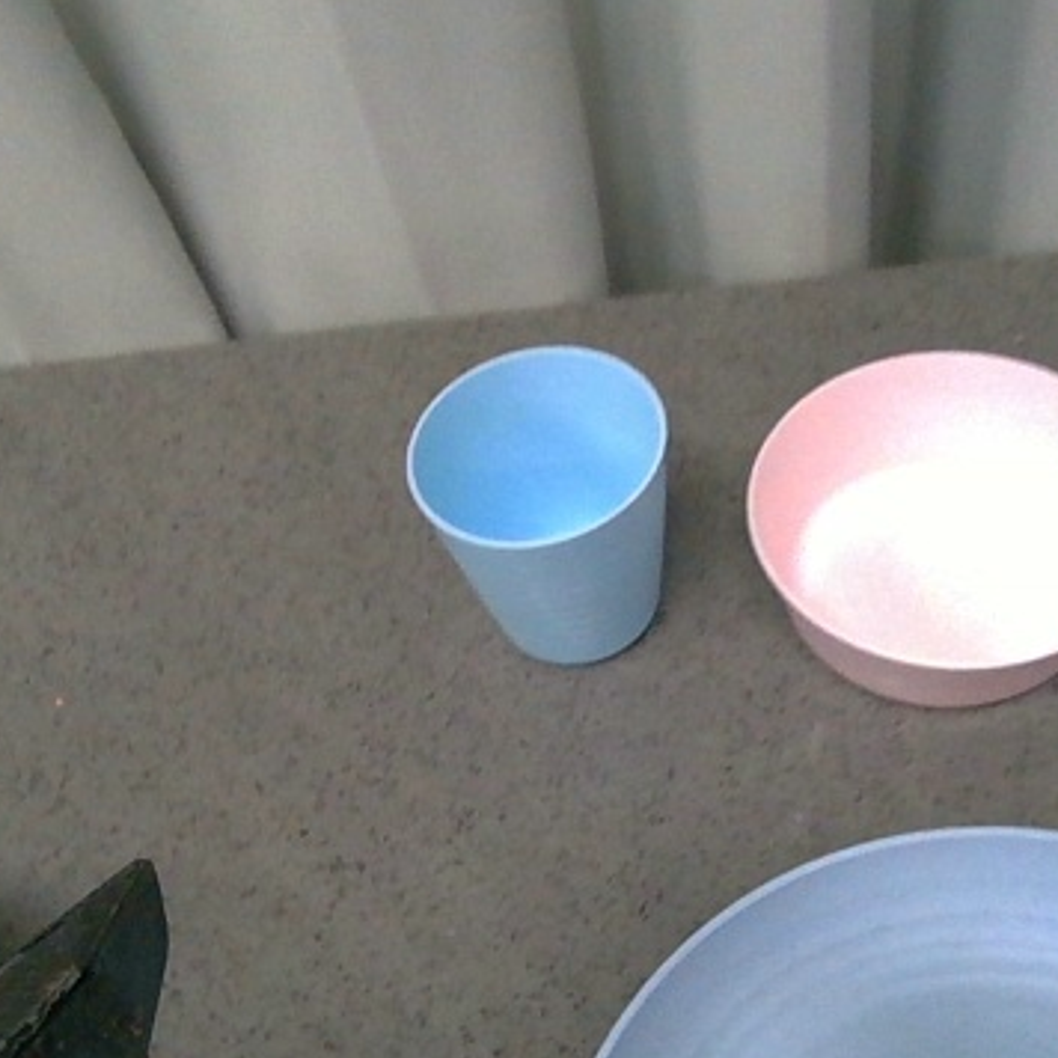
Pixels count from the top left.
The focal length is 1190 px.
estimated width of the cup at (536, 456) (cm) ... 7.1
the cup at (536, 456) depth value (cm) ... 38.4
